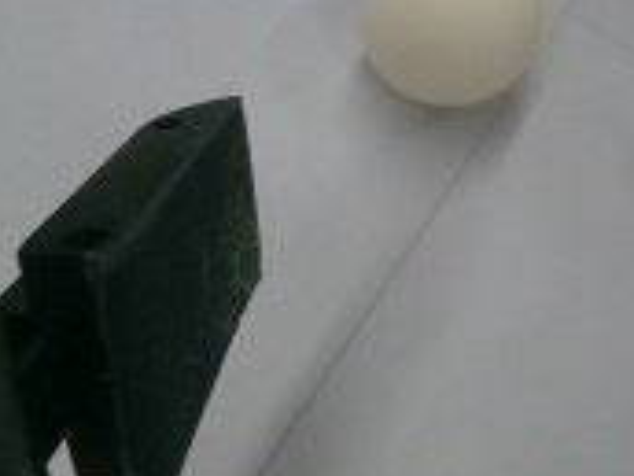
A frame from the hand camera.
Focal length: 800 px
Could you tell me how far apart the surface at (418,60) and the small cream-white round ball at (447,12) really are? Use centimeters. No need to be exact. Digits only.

1

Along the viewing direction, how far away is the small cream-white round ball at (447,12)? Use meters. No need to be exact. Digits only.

0.16

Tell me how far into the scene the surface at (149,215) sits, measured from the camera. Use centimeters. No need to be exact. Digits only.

8

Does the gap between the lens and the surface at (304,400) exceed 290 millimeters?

No

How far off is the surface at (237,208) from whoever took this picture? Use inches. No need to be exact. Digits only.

4

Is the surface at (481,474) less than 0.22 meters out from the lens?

Yes

